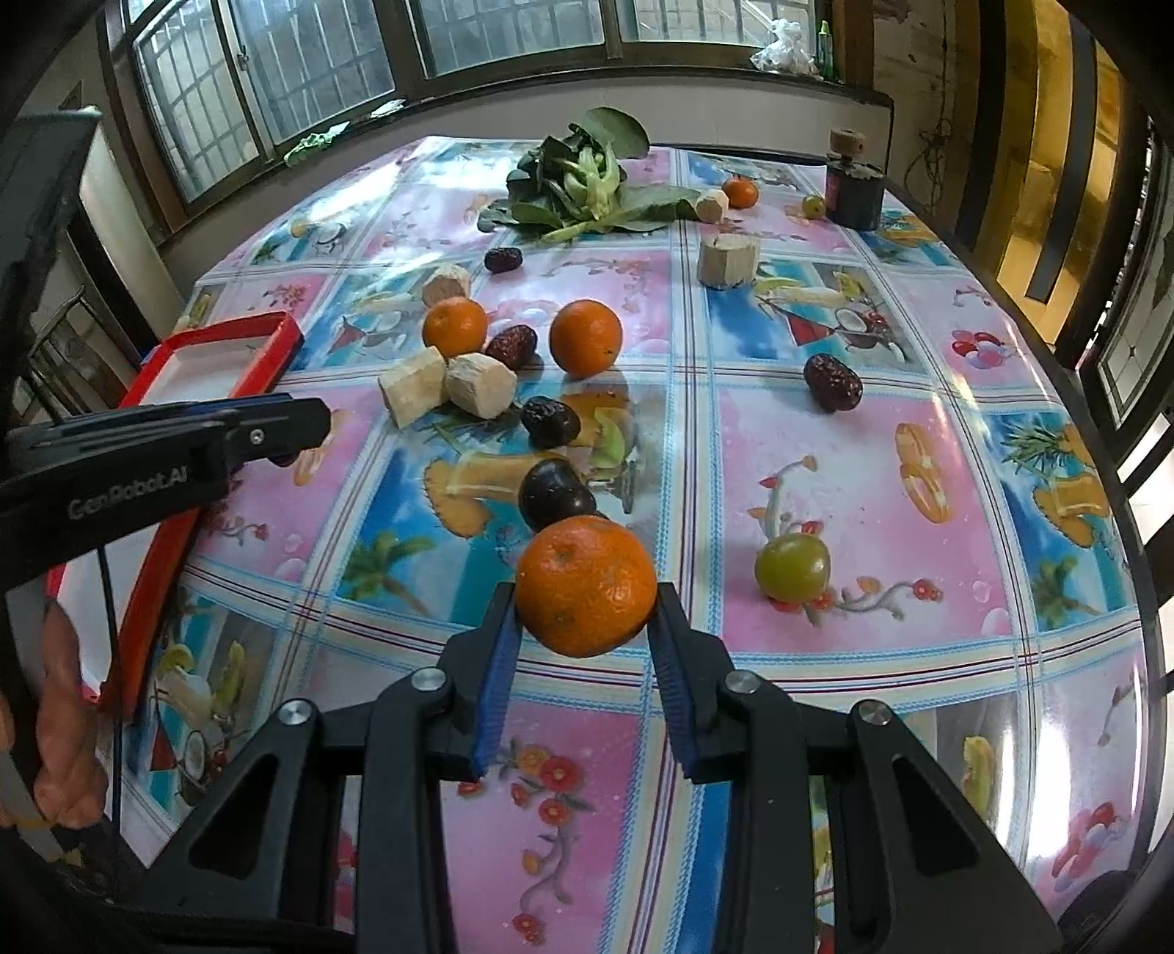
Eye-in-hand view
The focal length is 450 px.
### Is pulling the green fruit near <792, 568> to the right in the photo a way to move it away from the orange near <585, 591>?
Yes

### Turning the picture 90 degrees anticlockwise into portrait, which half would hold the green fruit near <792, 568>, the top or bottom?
Top

